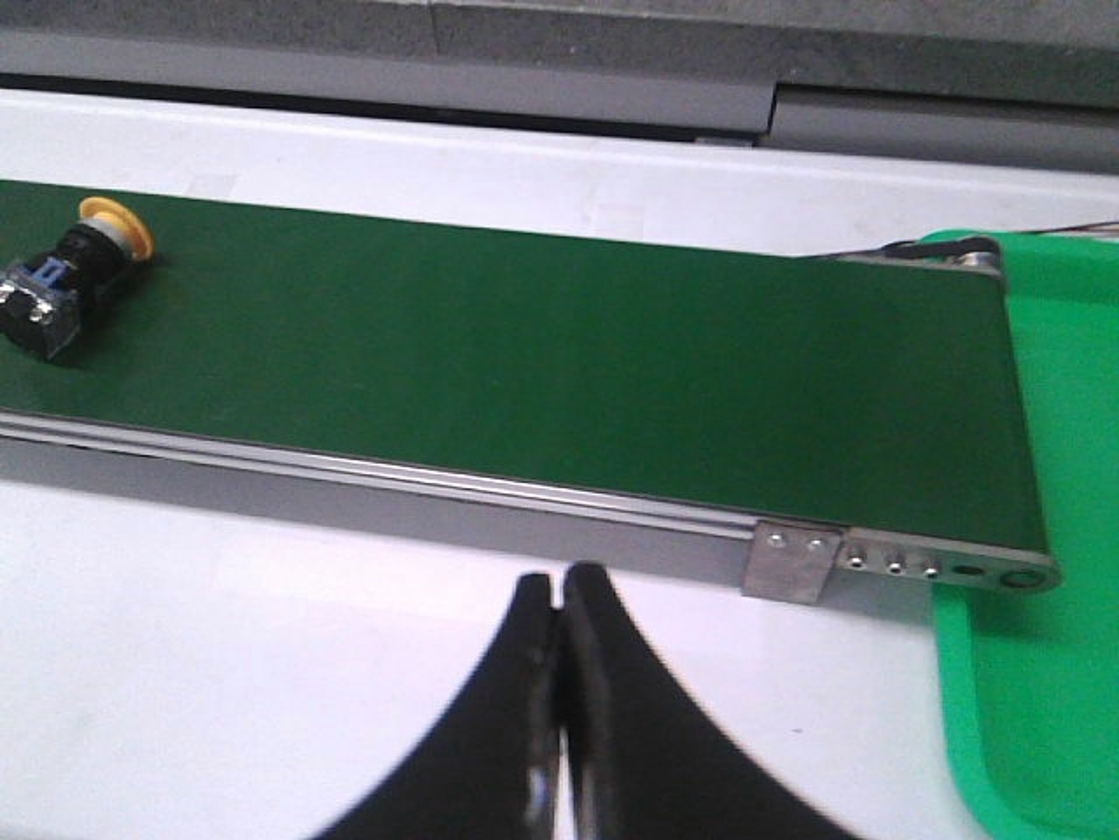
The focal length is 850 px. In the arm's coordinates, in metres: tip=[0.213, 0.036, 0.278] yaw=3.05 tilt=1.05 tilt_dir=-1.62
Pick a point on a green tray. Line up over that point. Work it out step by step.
Green tray: at (1032, 735)
Where the gripper would land: below the picture
Error right in the picture ≈ 0.165 m
Error up in the picture ≈ 0.061 m
Picture right, in the arm's axes = (cos(yaw), sin(yaw)) = (cos(3.05), sin(3.05)) = (-0.996, 0.091)
Picture up, in the arm's axes = (-sin(yaw), cos(yaw)) = (-0.091, -0.996)
Move = error right * picture right + error up * picture up = 0.165 * (-0.996, 0.091) + 0.061 * (-0.091, -0.996) = (-0.170, -0.046) m
Goal = tip + move = (0.213, 0.036) + (-0.170, -0.046) = (0.043, -0.010) m
Distance to move = sqrt((-0.170)^2 + (-0.046)^2) = 0.176 m
Already lined up (within 0.02 m)? 0.176 >= 0.02, so no
